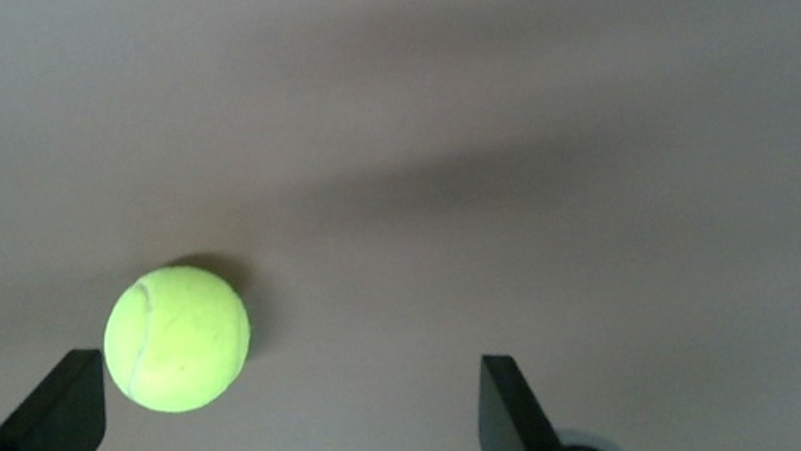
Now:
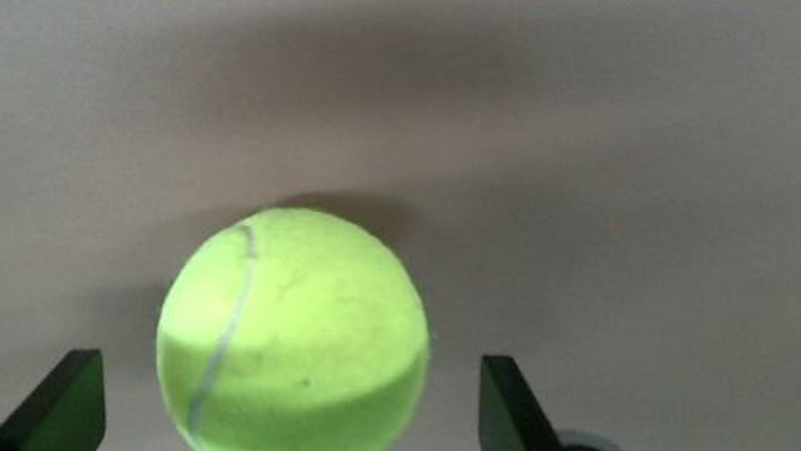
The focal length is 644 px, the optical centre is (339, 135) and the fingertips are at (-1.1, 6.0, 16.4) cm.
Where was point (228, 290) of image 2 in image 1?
[138, 326]
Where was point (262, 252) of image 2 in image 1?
[154, 305]
